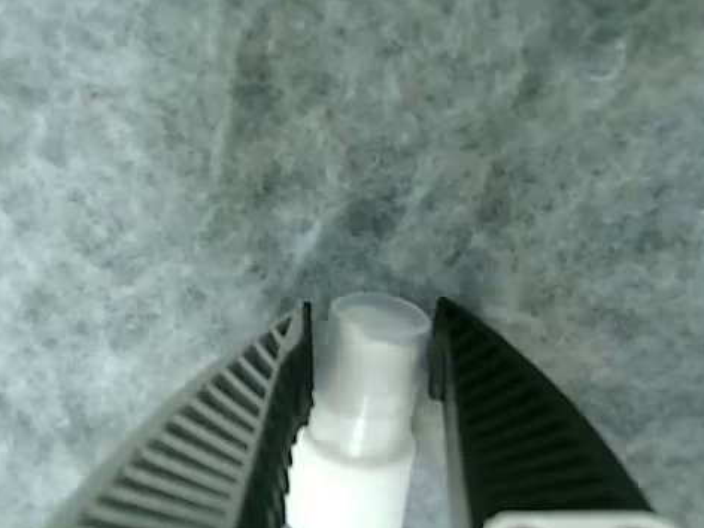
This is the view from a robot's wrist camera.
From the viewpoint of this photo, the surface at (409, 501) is 5.6 inches away.
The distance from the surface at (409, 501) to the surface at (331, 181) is 2.9 inches.
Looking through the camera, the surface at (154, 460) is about 3.7 inches away.
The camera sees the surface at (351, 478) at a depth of 4.9 inches.
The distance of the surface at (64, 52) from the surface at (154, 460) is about 2.5 inches.
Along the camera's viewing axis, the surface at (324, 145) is 4.3 inches out.
